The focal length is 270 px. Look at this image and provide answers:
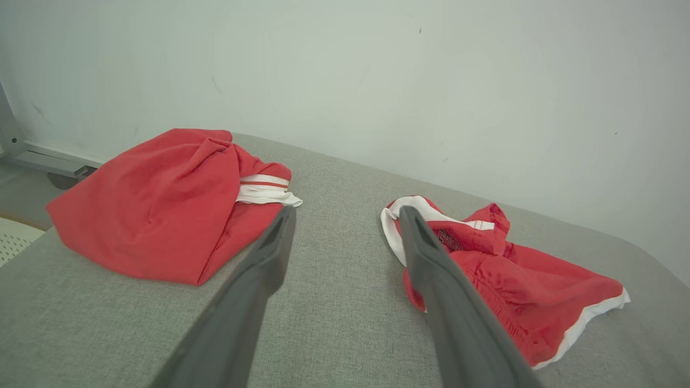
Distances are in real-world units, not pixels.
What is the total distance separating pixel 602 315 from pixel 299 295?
1.202 ft

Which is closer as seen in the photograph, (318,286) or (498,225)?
(318,286)

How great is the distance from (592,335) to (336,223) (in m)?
0.307

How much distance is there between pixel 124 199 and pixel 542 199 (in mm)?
873

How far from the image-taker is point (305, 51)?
534mm

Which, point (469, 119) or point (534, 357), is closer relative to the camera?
point (534, 357)

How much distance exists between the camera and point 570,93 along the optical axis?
567mm

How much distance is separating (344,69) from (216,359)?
1.876ft

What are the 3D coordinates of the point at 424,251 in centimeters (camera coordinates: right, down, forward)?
(2.4, 1.9, 7.9)

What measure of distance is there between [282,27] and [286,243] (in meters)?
0.549

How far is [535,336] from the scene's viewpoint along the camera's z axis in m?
0.206

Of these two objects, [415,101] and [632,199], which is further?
[632,199]

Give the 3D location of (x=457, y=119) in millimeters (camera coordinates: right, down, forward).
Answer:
(257, -154, 600)

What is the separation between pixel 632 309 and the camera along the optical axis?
13.06 inches

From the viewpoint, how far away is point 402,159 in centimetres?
65.3

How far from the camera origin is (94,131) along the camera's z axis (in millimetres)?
634

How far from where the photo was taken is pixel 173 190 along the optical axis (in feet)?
0.746

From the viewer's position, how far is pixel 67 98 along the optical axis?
0.592m

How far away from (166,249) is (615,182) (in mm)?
987

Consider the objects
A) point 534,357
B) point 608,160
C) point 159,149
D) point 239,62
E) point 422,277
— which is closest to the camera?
point 422,277

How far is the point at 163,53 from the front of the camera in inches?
21.25

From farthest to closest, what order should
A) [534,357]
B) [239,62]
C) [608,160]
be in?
[608,160]
[239,62]
[534,357]

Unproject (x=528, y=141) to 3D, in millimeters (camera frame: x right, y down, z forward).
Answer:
(440, -108, 625)
